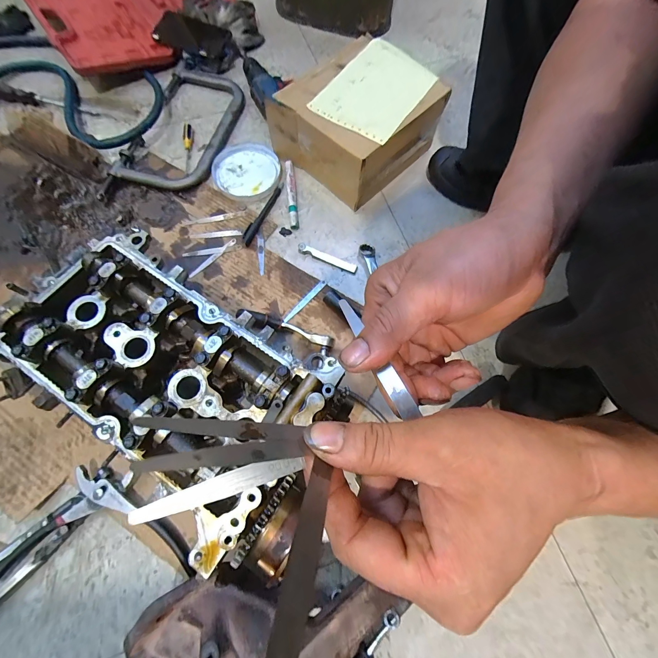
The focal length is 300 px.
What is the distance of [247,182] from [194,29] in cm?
39.2

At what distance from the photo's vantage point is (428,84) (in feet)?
1.608

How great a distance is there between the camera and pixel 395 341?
0.158 m

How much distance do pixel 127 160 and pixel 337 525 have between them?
690 mm

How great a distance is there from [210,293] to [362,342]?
391 mm

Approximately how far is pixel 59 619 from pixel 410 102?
2.777 ft

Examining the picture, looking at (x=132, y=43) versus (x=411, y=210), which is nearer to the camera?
(x=411, y=210)

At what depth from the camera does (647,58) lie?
201 millimetres

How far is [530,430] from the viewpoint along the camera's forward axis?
133mm

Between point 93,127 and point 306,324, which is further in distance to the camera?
point 93,127

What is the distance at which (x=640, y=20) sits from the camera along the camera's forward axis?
7.85 inches

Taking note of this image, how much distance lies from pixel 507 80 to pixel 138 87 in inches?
27.12

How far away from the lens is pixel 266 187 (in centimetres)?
55.5

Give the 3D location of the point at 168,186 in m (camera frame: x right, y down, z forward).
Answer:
(-0.285, -0.253, 0.537)

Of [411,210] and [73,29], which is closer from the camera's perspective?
[411,210]

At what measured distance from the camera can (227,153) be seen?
0.572 metres

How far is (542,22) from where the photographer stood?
31.4 cm

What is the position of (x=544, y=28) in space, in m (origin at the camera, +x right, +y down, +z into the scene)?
(0.224, -0.312, 0.315)

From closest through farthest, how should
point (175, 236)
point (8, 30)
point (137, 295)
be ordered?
point (137, 295)
point (175, 236)
point (8, 30)

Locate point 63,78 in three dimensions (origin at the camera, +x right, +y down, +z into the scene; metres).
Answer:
(-0.556, -0.524, 0.634)

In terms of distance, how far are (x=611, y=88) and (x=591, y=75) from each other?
1.5cm

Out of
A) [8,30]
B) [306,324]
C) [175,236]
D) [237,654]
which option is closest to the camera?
[237,654]

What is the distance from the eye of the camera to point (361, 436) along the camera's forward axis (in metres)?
0.135
